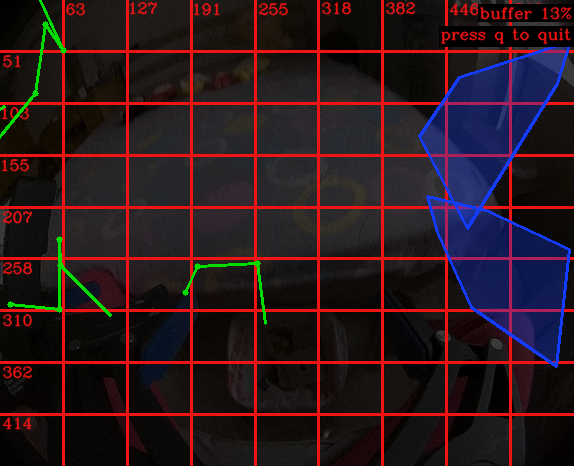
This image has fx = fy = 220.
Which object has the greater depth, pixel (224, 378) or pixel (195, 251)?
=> pixel (224, 378)
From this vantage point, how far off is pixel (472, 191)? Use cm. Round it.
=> 29 centimeters
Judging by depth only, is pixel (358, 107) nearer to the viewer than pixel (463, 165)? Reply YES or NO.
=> NO
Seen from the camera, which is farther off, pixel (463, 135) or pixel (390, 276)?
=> pixel (463, 135)
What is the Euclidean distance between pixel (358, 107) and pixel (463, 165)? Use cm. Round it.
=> 31 centimeters
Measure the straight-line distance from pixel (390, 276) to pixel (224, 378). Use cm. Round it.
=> 57 centimeters
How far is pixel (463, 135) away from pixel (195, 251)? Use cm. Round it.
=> 74 centimeters
